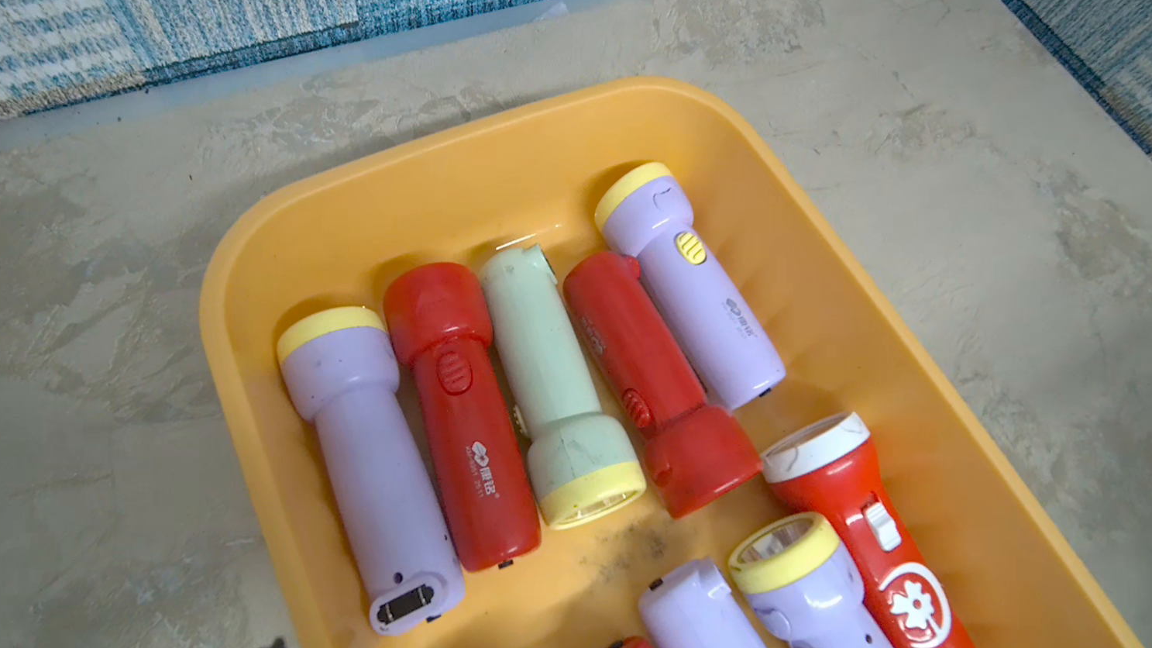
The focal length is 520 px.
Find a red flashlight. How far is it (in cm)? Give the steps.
Location: (703, 460)
Edge pixels: (592, 255), (719, 495)
Apparent size = √((719 − 592)² + (495 − 255)²) = 272 px
True size ≈ 12.0 cm
Distance = focal length × true size / apparent size = 520 × 12.0 / 272 = 22.9 cm
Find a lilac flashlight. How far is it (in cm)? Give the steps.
Location: (335, 353)
Edge pixels: (320, 312), (428, 619)
Apparent size = √((428 − 320)² + (619 − 312)²) = 325 px
True size ≈ 11.8 cm
Distance = focal length × true size / apparent size = 520 × 11.8 / 325 = 18.9 cm
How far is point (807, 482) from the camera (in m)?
0.23
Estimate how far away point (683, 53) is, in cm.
35.6
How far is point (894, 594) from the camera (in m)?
0.22
